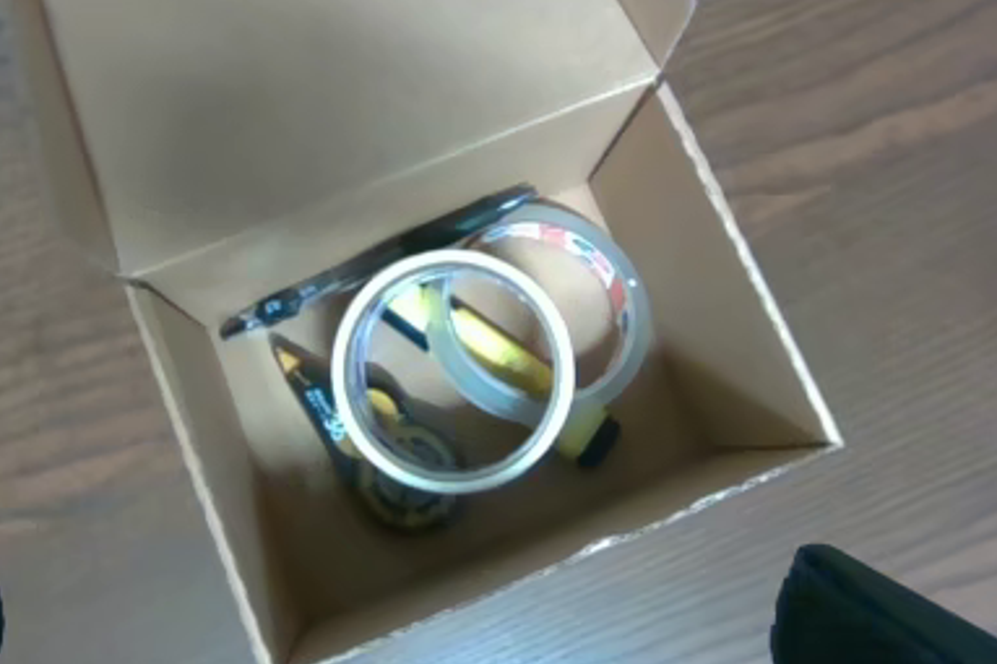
* **the white tape roll at (438,264) forward distance from tips along the approach axis:** 22.1 centimeters
* **L/R of the white tape roll at (438,264) w.r.t. gripper:** right
